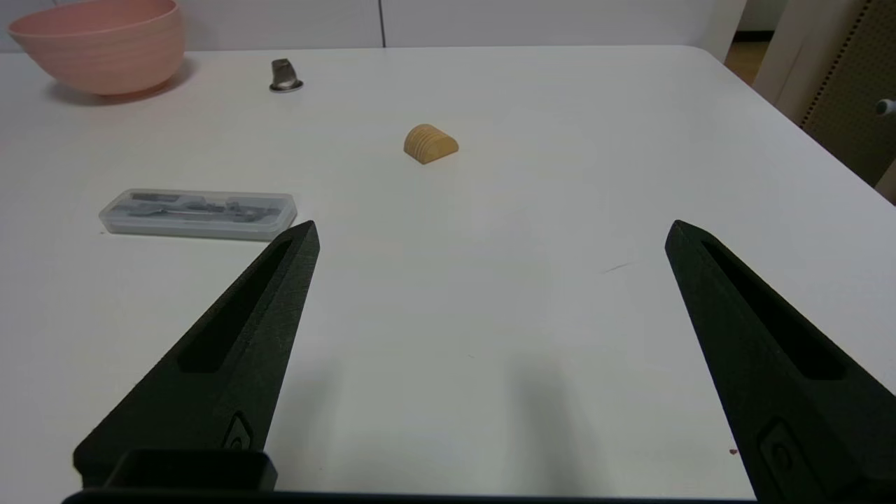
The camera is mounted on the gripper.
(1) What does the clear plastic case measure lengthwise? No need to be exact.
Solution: It's 14cm long.
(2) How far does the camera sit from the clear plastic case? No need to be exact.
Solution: Depth: 31cm.
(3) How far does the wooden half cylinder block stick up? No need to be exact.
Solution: It stands 2cm high.
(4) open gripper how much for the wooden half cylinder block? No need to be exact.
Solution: Just about 3cm.
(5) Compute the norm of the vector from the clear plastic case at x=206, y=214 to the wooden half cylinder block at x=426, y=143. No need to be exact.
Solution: Straight line: 17cm.
